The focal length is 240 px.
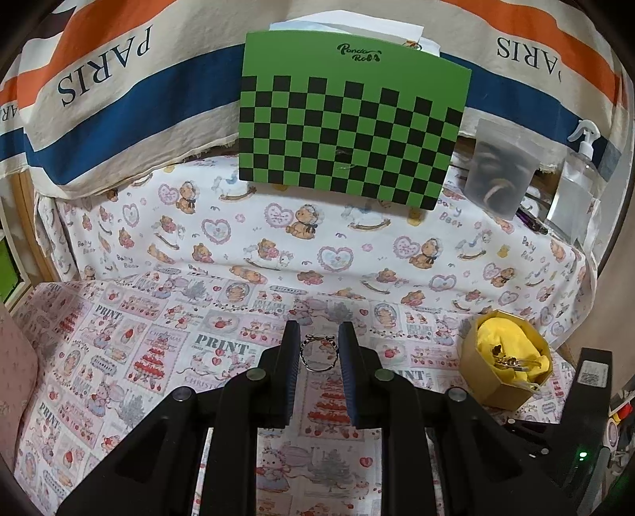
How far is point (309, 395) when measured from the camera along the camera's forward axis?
0.621ft

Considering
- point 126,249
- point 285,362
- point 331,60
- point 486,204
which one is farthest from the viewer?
point 126,249

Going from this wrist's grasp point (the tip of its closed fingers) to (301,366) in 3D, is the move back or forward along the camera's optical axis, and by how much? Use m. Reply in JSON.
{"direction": "forward", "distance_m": 0.080}

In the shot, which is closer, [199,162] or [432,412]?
[432,412]

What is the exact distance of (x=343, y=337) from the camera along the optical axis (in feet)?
0.349

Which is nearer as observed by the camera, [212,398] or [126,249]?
[212,398]

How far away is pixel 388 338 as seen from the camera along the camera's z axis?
24.7 cm

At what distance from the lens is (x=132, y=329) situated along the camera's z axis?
209 mm

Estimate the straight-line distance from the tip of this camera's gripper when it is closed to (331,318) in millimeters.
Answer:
133

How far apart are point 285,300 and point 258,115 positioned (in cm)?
19.3

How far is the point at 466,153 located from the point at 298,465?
411mm

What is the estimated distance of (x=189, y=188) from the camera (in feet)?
0.742

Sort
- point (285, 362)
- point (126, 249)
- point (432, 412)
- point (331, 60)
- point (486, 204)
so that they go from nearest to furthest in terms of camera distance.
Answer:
point (432, 412) < point (285, 362) < point (331, 60) < point (486, 204) < point (126, 249)

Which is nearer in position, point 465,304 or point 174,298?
point 174,298

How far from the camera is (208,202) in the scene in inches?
9.09

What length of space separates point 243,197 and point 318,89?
0.127 m

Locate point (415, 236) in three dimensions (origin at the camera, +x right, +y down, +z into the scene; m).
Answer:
(0.101, -0.029, 0.232)

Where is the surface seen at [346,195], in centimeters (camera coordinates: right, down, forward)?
(2.8, -6.5, 21.8)

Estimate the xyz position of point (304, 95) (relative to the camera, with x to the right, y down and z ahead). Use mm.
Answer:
(-8, -124, 147)

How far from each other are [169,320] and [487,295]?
39.9cm

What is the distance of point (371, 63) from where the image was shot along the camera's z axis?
0.125 meters

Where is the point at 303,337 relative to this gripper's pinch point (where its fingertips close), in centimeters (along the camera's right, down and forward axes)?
(-1.2, 3.7, 10.3)

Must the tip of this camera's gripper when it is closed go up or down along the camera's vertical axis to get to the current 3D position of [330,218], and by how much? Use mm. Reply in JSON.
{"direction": "up", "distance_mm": 79}

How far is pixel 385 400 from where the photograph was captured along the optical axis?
68 millimetres

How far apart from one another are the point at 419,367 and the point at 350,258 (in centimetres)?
13.7

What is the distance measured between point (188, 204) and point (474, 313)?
394 millimetres

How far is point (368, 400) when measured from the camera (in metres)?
0.069
